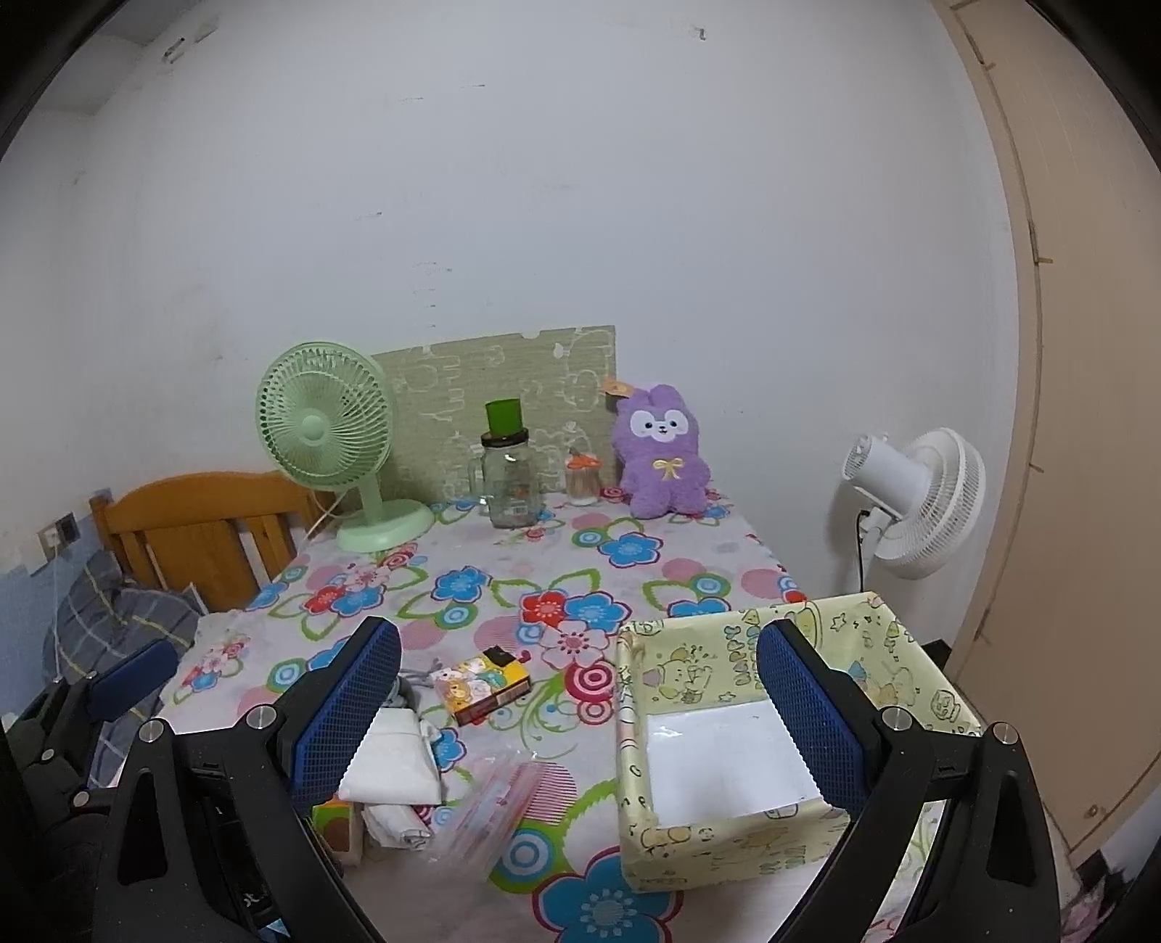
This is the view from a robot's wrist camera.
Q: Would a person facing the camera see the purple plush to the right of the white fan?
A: yes
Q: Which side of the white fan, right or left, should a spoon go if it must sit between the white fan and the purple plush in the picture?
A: left
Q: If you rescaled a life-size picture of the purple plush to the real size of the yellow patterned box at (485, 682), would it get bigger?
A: no
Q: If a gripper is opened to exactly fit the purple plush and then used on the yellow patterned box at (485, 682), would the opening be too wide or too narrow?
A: too wide
